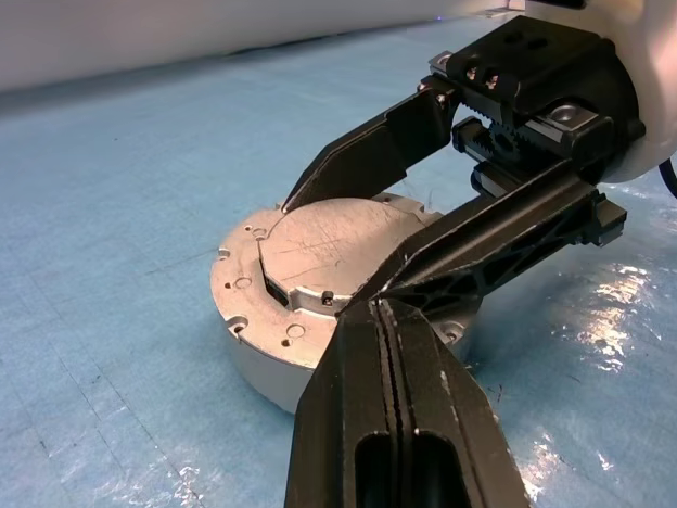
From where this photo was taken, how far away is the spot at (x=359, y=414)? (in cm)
Measured from the camera, the spot at (x=359, y=414) is 6.2 cm away.
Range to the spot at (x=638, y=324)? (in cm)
The range from the camera to the spot at (x=638, y=324) is 18.6 cm.
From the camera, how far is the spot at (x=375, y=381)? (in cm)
The estimated depth of the spot at (x=375, y=381) from the camera is 6.8 cm.
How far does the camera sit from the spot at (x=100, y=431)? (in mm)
Relative to the camera, the spot at (x=100, y=431) sits at a depth of 153 mm.
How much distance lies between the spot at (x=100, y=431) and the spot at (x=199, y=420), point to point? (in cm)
The direct distance between the spot at (x=100, y=431) and the spot at (x=199, y=420) works out to 3.6 cm.
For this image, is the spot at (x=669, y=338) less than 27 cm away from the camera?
yes
